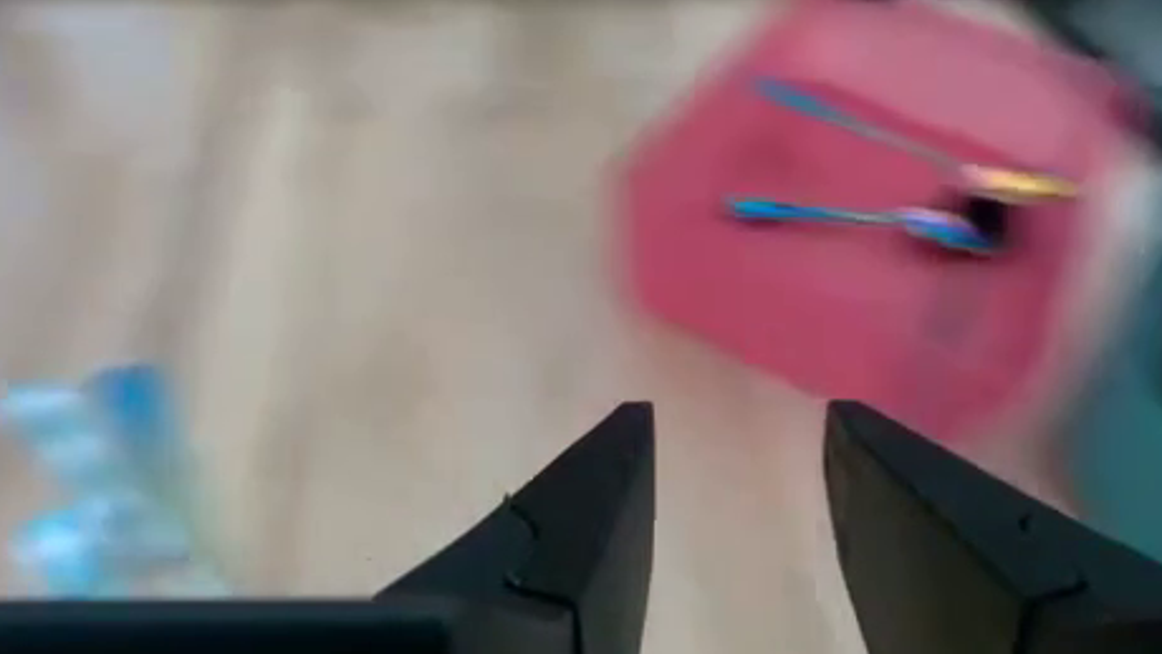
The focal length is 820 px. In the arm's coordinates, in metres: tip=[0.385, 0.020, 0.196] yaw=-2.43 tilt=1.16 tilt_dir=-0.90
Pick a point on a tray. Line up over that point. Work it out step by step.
Tray: at (781, 314)
Going straight down, the gripper lands: below the image
Gap right in the image ~ 0.049 m
Gap up in the image ~ 0.162 m
Image right, in the arm's axes = (cos(yaw), sin(yaw)) = (cos(-2.43), sin(-2.43)) = (-0.757, -0.653)
Image up, in the arm's axes = (-sin(yaw), cos(yaw)) = (0.653, -0.757)
Move = gap right * image right + gap up * image up = 0.049 * (-0.757, -0.653) + 0.162 * (0.653, -0.757) = (0.069, -0.155) m
New position = tip + move = (0.385, 0.020) + (0.069, -0.155) = (0.454, -0.135) m
Length of the move = sqrt(0.069**2 + (-0.155)**2) = 0.170 m
Lined up to begin with (within 0.02 m)? 0.170 >= 0.02, so no
